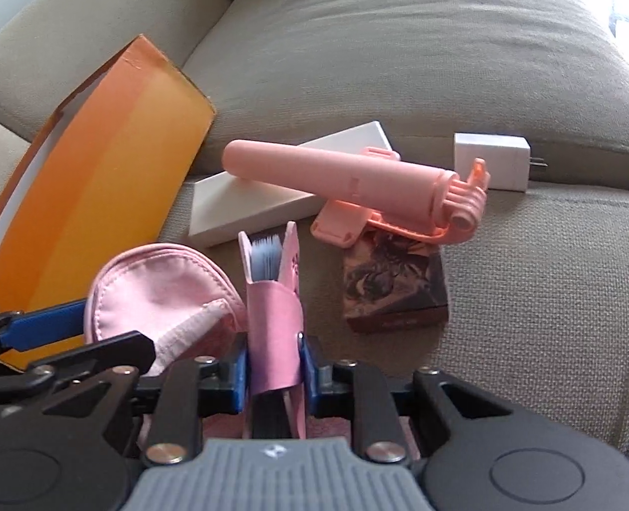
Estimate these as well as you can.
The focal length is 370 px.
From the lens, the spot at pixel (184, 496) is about 4.5 cm away.
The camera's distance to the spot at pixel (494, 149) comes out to 21.5 cm.
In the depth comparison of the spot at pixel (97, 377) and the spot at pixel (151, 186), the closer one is the spot at pixel (97, 377).
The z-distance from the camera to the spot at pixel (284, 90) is 33.3 cm.
